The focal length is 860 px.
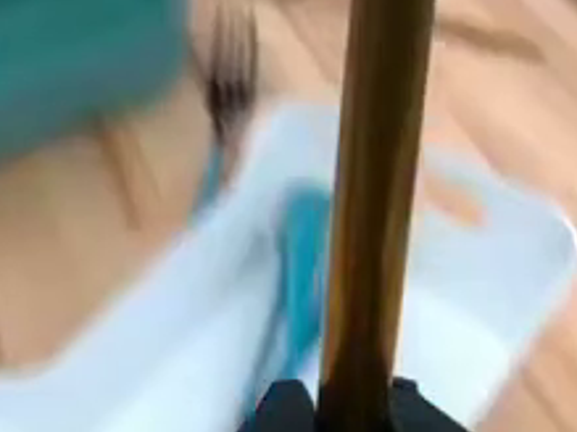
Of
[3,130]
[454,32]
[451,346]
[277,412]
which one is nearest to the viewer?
[277,412]

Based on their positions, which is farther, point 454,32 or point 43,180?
point 454,32

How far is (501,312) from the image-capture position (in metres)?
0.343

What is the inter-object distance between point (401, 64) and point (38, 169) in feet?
1.291

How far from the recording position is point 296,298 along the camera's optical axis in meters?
0.359

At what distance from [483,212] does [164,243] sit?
16.0 cm

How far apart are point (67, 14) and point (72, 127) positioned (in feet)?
0.355

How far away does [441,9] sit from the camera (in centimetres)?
52.9

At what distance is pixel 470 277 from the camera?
0.350 m

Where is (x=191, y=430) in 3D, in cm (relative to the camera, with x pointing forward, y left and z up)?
(34.0, 3.9, -8.7)

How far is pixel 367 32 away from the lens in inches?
3.12

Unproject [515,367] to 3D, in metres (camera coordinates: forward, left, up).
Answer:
(0.358, -0.095, -0.064)

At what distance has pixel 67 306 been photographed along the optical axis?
387 millimetres

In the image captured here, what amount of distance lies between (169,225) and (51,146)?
0.294 ft

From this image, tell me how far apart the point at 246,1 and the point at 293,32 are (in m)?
0.045

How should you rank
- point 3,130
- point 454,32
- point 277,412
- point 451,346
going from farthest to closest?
point 454,32 > point 3,130 > point 451,346 > point 277,412

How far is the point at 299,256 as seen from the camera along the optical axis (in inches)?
14.42

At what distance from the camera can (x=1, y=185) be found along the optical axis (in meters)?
0.440

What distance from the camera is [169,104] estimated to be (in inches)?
18.85

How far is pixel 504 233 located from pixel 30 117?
0.246m

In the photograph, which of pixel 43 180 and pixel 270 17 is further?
pixel 270 17

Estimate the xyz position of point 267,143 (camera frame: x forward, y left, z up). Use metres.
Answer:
(0.355, 0.009, 0.029)
